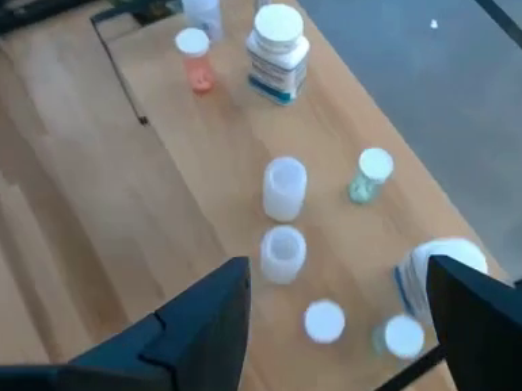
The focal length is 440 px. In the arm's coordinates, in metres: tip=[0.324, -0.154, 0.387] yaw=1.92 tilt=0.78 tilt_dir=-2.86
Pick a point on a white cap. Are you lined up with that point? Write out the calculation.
White cap: at (324, 314)
Spot straight below the gripper: (297, 356)
Gap right in the picture: about 0.014 m
Gap up in the picture: about 0.021 m
Picture right, in the arm's axes = (cos(yaw), sin(yaw)) = (cos(1.92), sin(1.92)) = (-0.342, 0.940)
Picture up, in the arm's axes = (-sin(yaw), cos(yaw)) = (-0.940, -0.342)
Move = gap right * picture right + gap up * picture up = 0.014 * (-0.342, 0.940) + 0.021 * (-0.940, -0.342) = (-0.025, 0.006) m
New position = tip + move = (0.324, -0.154) + (-0.025, 0.006) = (0.299, -0.148) m
Length of the move = sqrt((-0.025)^2 + 0.006^2) = 0.026 m
Lined up (within 0.02 m)? 0.026 >= 0.02, so no
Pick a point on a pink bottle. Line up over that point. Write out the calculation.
Pink bottle: at (191, 39)
Spot straight below the gripper: (297, 356)
Gap right in the picture: about -0.095 m
Gap up in the picture: about 0.241 m
Picture right, in the arm's axes = (cos(yaw), sin(yaw)) = (cos(1.92), sin(1.92)) = (-0.342, 0.940)
Picture up, in the arm's axes = (-sin(yaw), cos(yaw)) = (-0.940, -0.342)
Move = gap right * picture right + gap up * picture up = -0.095 * (-0.342, 0.940) + 0.241 * (-0.940, -0.342) = (-0.194, -0.172) m
New position = tip + move = (0.324, -0.154) + (-0.194, -0.172) = (0.130, -0.326) m
Length of the move = sqrt((-0.194)^2 + (-0.172)^2) = 0.259 m
Lined up already (within 0.02 m)? 0.259 >= 0.02, so no
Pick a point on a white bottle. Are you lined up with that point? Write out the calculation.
White bottle: at (278, 46)
Spot straight below the gripper: (297, 356)
Gap right in the picture: about -0.023 m
Gap up in the picture: about 0.227 m
Picture right, in the arm's axes = (cos(yaw), sin(yaw)) = (cos(1.92), sin(1.92)) = (-0.342, 0.940)
Picture up, in the arm's axes = (-sin(yaw), cos(yaw)) = (-0.940, -0.342)
Move = gap right * picture right + gap up * picture up = -0.023 * (-0.342, 0.940) + 0.227 * (-0.940, -0.342) = (-0.206, -0.099) m
New position = tip + move = (0.324, -0.154) + (-0.206, -0.099) = (0.118, -0.253) m
Length of the move = sqrt((-0.206)^2 + (-0.099)^2) = 0.229 m
Lined up (within 0.02 m)? 0.229 >= 0.02, so no
